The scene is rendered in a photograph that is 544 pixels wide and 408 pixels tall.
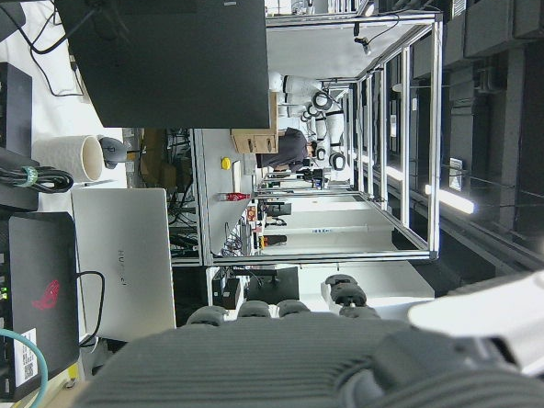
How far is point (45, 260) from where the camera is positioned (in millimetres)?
685

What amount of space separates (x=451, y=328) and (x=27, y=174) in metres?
0.651

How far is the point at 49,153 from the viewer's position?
2.345ft

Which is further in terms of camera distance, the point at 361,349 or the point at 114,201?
the point at 114,201

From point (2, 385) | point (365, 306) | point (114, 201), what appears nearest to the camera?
point (365, 306)

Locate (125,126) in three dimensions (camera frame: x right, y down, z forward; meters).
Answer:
(-0.295, -0.156, 0.857)

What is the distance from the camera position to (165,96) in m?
0.782

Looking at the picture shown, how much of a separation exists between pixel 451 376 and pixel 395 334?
0.016 m

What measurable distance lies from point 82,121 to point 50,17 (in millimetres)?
195

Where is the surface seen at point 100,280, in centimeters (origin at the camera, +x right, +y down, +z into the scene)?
(-34.7, 15.5, 85.5)

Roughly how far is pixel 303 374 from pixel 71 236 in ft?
2.496

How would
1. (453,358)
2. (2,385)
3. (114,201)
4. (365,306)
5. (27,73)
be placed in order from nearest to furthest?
1. (453,358)
2. (365,306)
3. (2,385)
4. (27,73)
5. (114,201)

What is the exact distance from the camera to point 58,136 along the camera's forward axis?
773 millimetres

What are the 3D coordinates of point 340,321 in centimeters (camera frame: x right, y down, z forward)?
(1.5, 2.6, 9.4)

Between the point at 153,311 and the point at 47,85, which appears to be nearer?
the point at 47,85

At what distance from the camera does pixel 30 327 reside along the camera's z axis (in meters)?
0.647

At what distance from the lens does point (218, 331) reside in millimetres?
92

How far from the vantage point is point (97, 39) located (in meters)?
0.703

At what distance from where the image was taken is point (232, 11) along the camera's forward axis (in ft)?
2.147

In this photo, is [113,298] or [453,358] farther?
[113,298]

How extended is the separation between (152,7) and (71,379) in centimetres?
65.3

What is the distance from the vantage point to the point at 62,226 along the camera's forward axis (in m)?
0.730

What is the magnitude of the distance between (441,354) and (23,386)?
69.0 cm
